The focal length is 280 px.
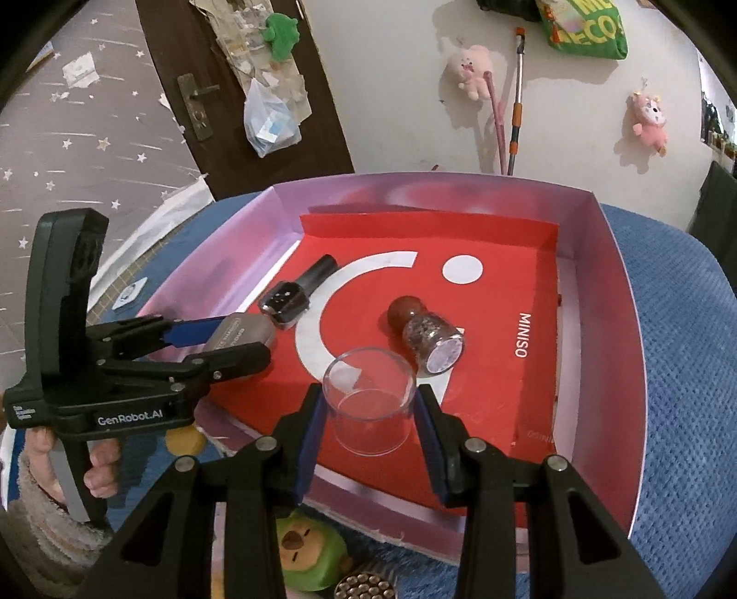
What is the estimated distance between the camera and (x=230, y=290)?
0.27m

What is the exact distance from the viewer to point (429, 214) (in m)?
0.23

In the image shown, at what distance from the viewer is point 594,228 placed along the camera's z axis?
0.451 ft

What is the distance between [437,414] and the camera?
9.2 centimetres

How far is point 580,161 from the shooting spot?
30.76 inches

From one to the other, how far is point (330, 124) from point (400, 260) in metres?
1.26

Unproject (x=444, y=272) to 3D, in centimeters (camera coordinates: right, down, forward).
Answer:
(6.0, -3.9, 22.0)

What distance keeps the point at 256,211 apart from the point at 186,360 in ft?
0.67

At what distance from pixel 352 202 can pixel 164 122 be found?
2.341 ft

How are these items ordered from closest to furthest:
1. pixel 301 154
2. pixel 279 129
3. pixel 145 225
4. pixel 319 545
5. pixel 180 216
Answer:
pixel 319 545, pixel 145 225, pixel 180 216, pixel 279 129, pixel 301 154

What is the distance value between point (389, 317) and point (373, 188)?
126 millimetres

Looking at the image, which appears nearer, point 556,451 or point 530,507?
point 530,507

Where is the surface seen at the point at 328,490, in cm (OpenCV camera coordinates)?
(-2.1, 8.6, 12.4)

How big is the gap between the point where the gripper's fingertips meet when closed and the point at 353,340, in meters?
0.07

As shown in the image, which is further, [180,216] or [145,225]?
[180,216]

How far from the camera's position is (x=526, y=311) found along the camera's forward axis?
0.17m

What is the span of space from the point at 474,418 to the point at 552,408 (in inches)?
1.85

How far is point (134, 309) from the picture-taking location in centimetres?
34.0

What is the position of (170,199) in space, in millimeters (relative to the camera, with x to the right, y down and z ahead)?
(-542, -327, 577)

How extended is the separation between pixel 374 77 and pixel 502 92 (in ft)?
1.83

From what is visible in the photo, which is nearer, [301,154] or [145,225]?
[145,225]

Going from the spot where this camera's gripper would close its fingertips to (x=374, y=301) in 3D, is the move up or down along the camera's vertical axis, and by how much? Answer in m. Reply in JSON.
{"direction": "up", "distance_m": 0.051}

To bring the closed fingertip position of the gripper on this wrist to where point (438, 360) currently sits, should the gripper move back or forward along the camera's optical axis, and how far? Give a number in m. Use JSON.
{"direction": "forward", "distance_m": 0.027}

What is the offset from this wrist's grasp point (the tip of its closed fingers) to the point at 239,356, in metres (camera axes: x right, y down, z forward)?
(-0.075, -0.016, 0.020)

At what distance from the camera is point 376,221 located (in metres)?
0.26

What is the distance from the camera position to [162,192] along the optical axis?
553mm

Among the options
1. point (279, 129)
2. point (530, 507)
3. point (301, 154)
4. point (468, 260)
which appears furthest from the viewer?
point (301, 154)
